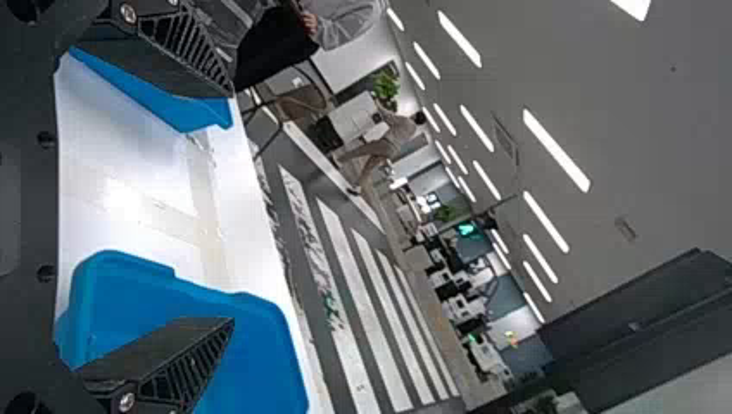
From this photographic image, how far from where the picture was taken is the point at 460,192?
847.7cm

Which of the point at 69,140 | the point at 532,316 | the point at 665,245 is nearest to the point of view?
the point at 69,140

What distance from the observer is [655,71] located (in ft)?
7.91

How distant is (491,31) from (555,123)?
1324 mm

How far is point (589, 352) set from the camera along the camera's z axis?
135.5cm

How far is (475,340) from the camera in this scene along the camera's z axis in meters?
8.83

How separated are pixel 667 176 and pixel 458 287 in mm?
6717

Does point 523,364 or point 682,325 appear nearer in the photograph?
point 682,325

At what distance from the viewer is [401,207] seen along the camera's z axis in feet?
26.18

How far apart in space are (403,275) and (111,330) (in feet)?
21.08

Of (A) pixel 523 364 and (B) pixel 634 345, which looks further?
(A) pixel 523 364

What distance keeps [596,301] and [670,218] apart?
7.293 ft

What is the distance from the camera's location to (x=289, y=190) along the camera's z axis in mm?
3433

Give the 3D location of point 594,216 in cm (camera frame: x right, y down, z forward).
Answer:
(266.3, 13.4, 445.2)

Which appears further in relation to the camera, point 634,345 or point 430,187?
point 430,187

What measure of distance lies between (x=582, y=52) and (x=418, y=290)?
5.07 metres

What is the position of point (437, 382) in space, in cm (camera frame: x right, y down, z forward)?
(84.5, 227.5, 479.6)

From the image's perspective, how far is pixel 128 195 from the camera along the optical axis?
423 millimetres

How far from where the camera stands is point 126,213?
406 mm

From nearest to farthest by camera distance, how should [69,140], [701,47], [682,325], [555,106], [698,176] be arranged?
1. [69,140]
2. [682,325]
3. [701,47]
4. [698,176]
5. [555,106]

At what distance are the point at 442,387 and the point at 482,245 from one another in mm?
4871

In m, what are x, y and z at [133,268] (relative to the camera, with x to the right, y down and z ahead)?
(-0.180, 0.048, 0.281)

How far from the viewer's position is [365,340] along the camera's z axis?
3151mm
